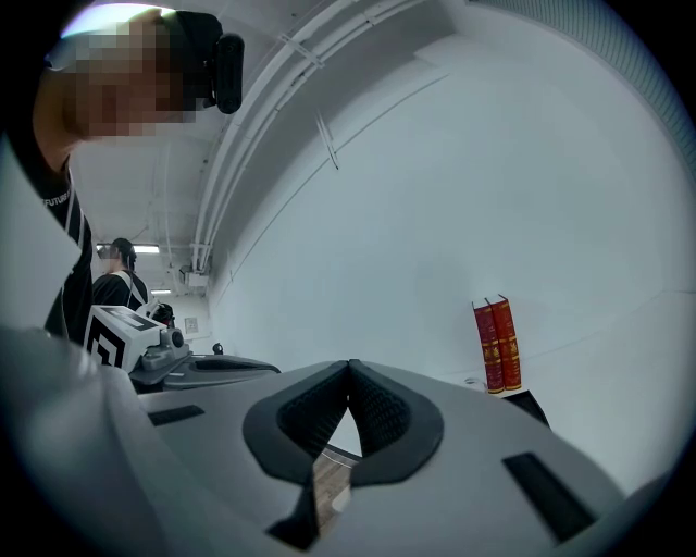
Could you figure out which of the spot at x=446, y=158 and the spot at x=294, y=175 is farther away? The spot at x=294, y=175
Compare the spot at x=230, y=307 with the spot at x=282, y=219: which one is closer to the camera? The spot at x=282, y=219
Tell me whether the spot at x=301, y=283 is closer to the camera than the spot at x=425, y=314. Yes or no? No
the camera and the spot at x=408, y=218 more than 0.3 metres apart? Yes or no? Yes
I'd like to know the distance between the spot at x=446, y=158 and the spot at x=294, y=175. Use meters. Roughly 1.156 metres
